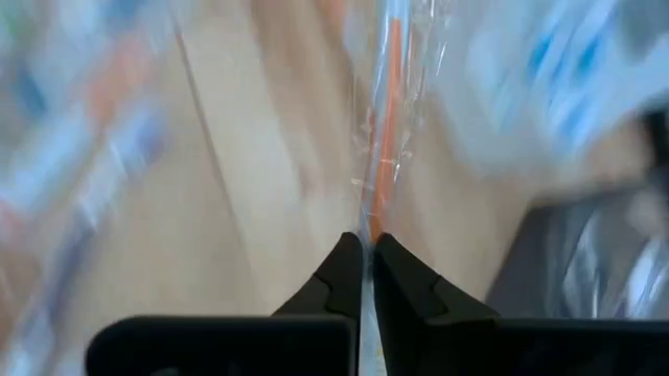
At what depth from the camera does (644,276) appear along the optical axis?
24.8 cm

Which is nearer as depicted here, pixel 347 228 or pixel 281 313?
pixel 281 313

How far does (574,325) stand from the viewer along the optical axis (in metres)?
0.036

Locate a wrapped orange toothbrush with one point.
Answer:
(389, 115)

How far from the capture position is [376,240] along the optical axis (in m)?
0.099

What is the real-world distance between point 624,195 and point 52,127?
38.9 cm

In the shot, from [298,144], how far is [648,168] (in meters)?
0.391

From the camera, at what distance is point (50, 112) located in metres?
0.160

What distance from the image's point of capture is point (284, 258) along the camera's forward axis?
20.4 cm

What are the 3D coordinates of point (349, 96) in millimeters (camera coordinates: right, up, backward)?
(10, 63, -232)

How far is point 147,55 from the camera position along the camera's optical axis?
0.597ft

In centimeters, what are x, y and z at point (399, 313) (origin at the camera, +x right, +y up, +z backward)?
(1.4, -2.6, -7.0)

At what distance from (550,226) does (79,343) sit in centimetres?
32.4

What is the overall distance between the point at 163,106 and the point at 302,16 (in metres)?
0.107

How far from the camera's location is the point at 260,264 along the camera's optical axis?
7.80 inches

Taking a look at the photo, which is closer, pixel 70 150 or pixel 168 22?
pixel 70 150

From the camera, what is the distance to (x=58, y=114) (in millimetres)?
161

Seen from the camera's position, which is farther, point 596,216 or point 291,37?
point 596,216
